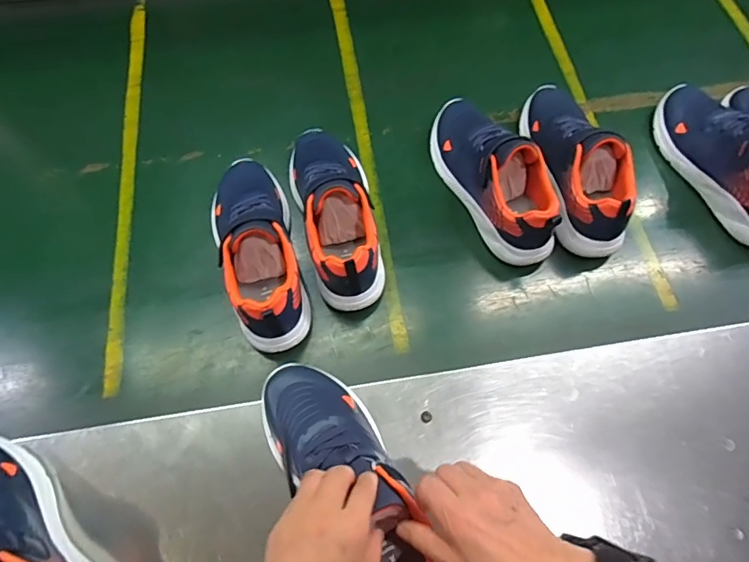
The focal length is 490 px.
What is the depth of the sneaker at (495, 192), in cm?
65.3
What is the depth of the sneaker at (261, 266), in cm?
60.2
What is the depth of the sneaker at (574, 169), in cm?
66.1
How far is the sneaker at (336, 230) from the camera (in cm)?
62.7
